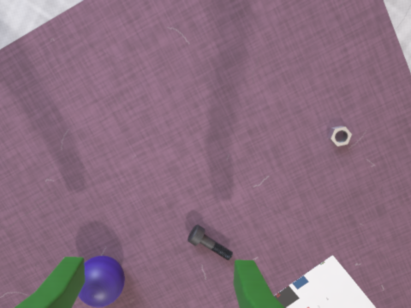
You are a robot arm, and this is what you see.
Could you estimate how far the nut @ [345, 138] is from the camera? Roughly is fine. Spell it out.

eighteen centimetres

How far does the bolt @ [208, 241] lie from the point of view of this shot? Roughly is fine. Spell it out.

eighteen centimetres

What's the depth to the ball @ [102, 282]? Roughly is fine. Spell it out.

seventeen centimetres

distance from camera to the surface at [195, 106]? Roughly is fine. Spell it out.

eighteen centimetres

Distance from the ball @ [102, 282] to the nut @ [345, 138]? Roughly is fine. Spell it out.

fifteen centimetres

